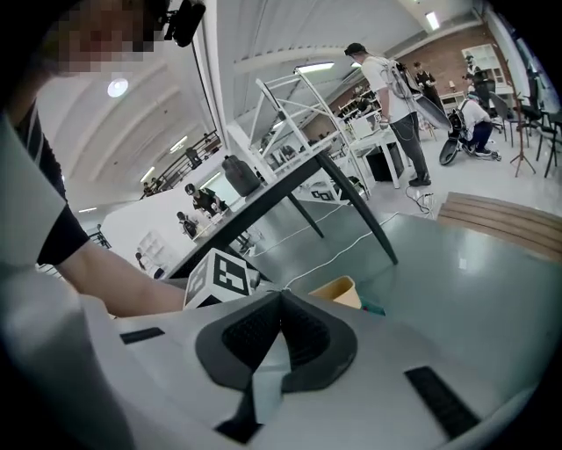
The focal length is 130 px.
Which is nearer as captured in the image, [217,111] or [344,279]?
[344,279]

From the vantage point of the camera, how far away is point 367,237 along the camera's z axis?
859 mm

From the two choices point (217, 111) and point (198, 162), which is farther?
point (198, 162)

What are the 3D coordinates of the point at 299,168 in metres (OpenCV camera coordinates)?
(0.051, -0.167, 0.362)

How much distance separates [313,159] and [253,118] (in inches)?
163.61

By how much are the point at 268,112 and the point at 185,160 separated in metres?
4.83

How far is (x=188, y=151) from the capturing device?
4.22 m

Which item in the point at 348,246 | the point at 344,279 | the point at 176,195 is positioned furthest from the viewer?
the point at 176,195

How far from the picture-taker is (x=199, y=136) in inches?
237.53

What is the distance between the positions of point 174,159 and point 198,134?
2.01 m

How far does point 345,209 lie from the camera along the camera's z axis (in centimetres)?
132.1

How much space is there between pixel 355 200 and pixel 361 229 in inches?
24.19

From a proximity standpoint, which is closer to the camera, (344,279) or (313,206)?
(344,279)

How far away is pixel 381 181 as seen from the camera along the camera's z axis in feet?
5.79

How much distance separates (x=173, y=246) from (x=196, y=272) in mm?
4675

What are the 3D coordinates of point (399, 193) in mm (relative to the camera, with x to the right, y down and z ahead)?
(1488, -415, 1345)

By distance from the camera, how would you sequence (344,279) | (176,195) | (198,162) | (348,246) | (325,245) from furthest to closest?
(198,162)
(176,195)
(325,245)
(348,246)
(344,279)

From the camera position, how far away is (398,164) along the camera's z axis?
4.914 ft

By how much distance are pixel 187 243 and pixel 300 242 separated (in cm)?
392.6

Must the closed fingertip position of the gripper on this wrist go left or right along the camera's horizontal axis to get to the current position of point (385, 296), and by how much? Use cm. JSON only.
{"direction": "right", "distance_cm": 51.1}

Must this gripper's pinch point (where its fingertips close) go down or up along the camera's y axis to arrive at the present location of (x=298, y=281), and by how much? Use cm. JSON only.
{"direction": "down", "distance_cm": 36.5}

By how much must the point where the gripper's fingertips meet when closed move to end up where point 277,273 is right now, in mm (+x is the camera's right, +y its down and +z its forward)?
(-31, 385, 1085)

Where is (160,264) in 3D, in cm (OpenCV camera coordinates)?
(-390.0, 120.7, 329.9)

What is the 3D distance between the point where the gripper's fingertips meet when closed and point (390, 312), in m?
0.68

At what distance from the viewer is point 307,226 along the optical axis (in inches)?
61.09

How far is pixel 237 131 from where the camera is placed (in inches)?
105.00

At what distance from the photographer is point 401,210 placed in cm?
116.0
